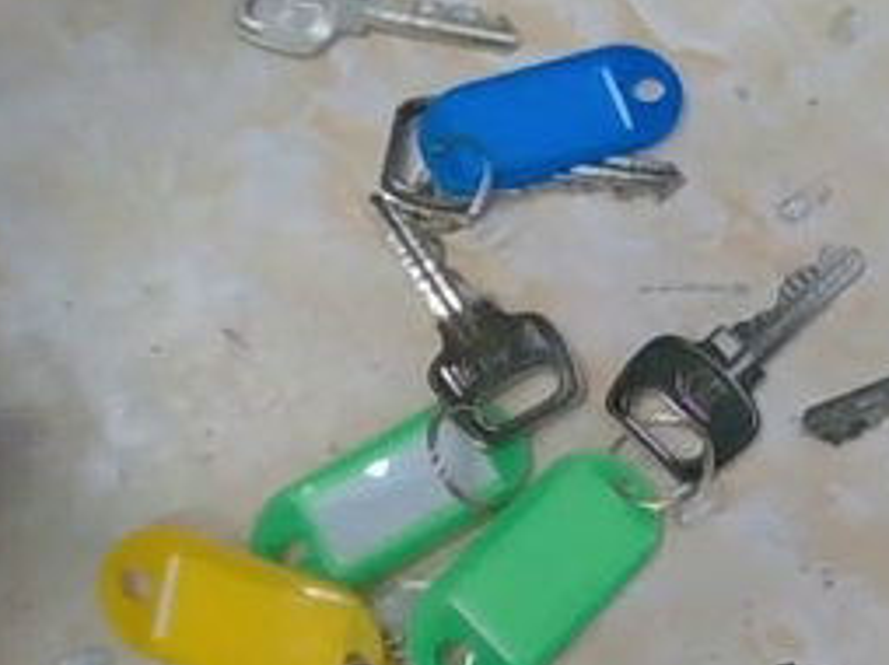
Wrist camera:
An arrow drawn on the photo from the yellow key tag at pixel 225,617 to the green tag at pixel 551,565 points which way horizontally, left or right?
1. right
2. left
1.
Is it untrue that the yellow key tag at pixel 225,617 is not right of the blue key at pixel 523,127?
1. no
2. yes
1.
In top-left-origin pixel coordinates, is the y of the blue key at pixel 523,127 minus the y of the yellow key tag at pixel 225,617 negative or positive?
1. positive
2. negative
2.
